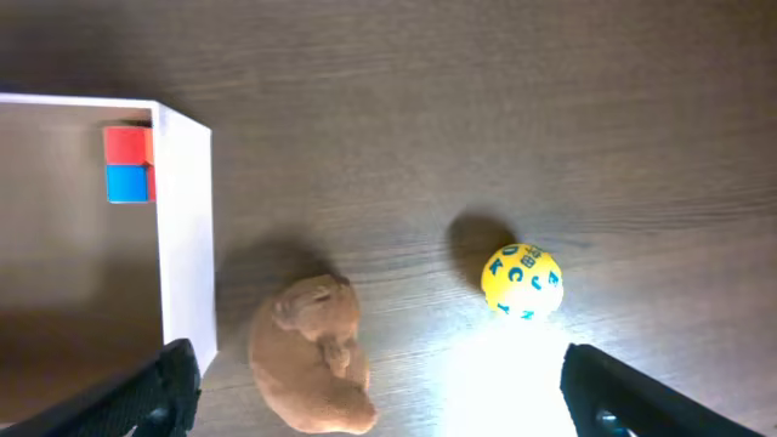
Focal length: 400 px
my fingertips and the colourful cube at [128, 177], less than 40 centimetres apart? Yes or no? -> yes
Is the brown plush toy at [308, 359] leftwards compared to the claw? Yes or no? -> yes
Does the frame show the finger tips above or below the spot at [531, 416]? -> above
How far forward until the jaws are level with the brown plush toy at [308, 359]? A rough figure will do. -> approximately 13 centimetres
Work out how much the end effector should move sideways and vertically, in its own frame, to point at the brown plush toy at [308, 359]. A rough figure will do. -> 5 centimetres left, then 13 centimetres down
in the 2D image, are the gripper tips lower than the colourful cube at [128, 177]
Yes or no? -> yes
